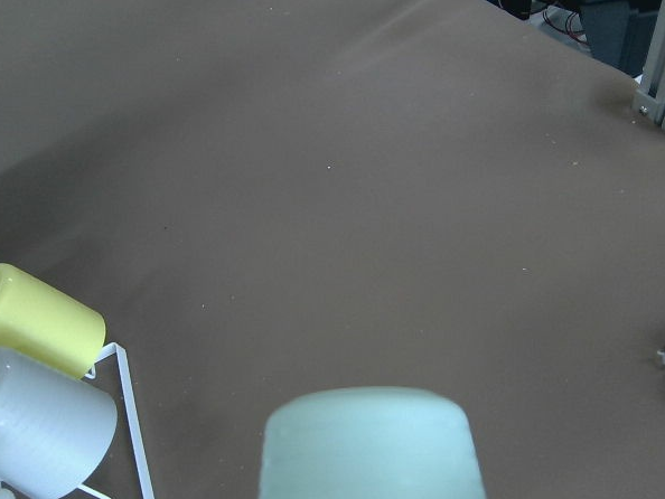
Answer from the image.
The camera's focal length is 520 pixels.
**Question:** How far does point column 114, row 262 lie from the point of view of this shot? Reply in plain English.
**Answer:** Its depth is about 0.553 meters.

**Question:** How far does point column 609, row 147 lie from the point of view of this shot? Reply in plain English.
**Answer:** Its depth is about 0.479 meters.

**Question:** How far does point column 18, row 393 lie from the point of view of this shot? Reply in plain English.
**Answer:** Its depth is about 0.291 meters.

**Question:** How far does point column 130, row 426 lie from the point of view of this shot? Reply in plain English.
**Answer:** Its depth is about 0.431 meters.

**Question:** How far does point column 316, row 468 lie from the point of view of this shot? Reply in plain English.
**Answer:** Its depth is about 0.107 meters.

